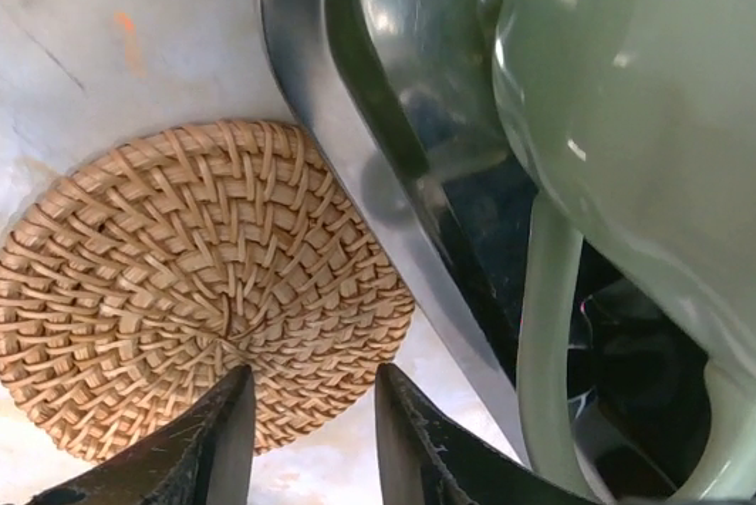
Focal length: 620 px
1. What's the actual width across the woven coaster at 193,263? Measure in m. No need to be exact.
0.09 m
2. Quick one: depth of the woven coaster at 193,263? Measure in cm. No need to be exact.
13 cm
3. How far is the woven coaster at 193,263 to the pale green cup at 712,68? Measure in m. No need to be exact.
0.09 m
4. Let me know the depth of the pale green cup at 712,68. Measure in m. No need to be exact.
0.08 m
